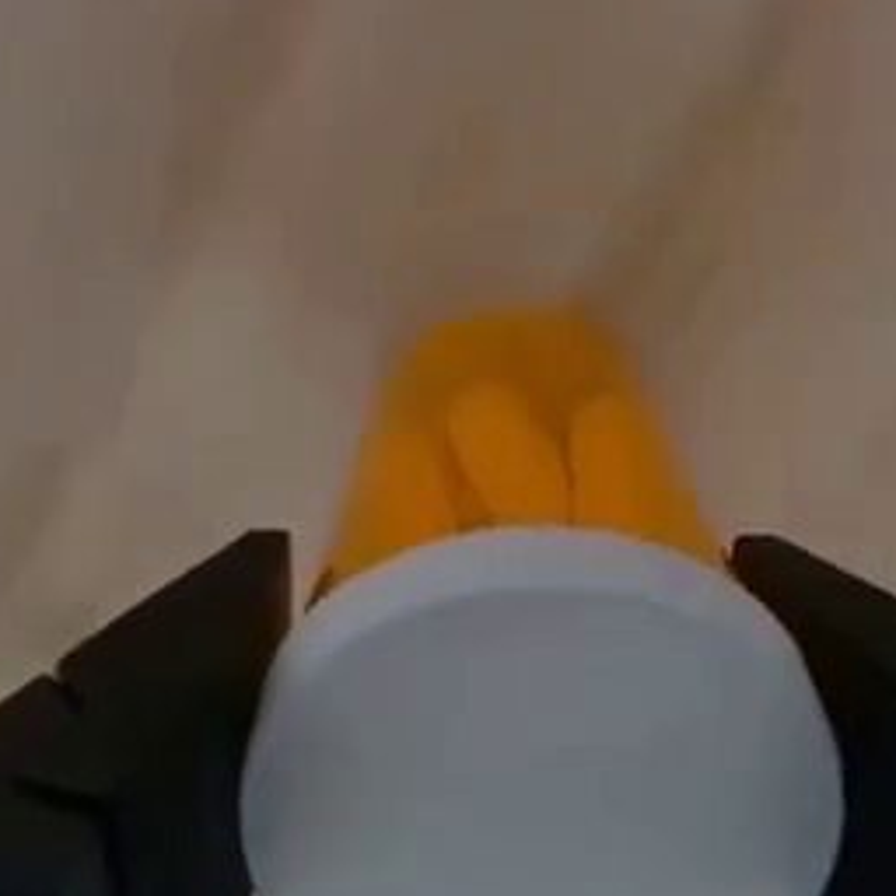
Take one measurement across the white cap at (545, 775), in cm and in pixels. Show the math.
Physical size ~ 4.4 cm
Opposite edges: (246, 775), (838, 775)
Size in pixels = 838 - 246 = 592 px
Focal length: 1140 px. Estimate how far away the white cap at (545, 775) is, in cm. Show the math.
Depth = focal length * physical size / size in pixels = 1140 * 4.4 / 592 = 8.5 cm
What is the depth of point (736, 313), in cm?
15.4
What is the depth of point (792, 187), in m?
0.147
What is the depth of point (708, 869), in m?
0.086
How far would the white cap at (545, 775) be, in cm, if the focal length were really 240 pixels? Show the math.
Depth = focal length * physical size / size in pixels = 240 * 4.4 / 592 = 1.8 cm
